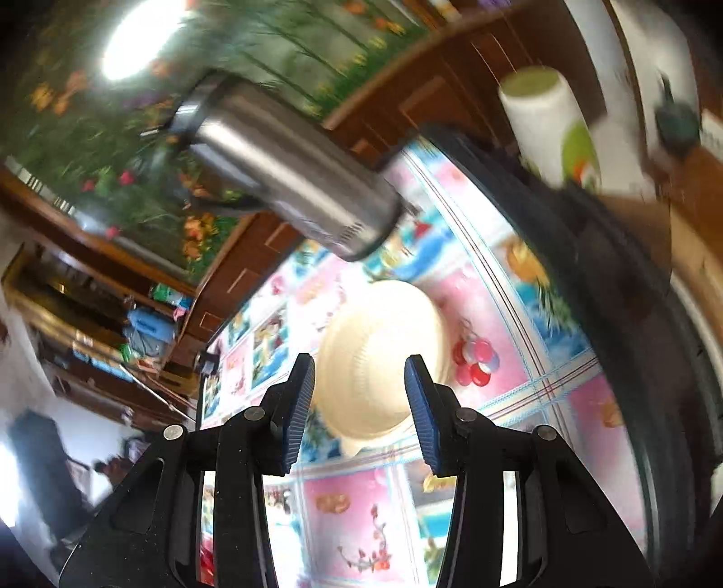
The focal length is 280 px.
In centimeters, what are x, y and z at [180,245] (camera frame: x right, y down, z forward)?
(-91.8, -26.2, 121.7)

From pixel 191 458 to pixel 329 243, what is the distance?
29.7 centimetres

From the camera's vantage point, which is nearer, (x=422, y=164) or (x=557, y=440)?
(x=557, y=440)

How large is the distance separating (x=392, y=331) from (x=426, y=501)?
16.3 cm

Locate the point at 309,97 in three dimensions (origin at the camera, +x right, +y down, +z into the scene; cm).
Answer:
(-18.6, -76.5, 86.7)

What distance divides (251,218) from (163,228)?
0.50 m

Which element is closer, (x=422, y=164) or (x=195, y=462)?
(x=195, y=462)

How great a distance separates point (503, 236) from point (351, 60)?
3.323 feet

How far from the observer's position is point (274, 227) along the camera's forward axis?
1.17 m

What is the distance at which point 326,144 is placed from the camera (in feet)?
0.88

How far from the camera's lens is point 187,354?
1.50m

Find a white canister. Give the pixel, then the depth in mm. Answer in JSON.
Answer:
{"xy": [547, 122], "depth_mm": 542}

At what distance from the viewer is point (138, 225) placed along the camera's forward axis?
106.2 cm

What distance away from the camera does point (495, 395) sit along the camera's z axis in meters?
0.17

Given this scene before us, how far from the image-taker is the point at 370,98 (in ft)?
2.71

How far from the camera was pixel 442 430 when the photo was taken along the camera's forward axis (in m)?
0.07

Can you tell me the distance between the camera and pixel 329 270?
0.41m

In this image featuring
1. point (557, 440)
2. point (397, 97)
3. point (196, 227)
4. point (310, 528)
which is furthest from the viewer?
point (196, 227)
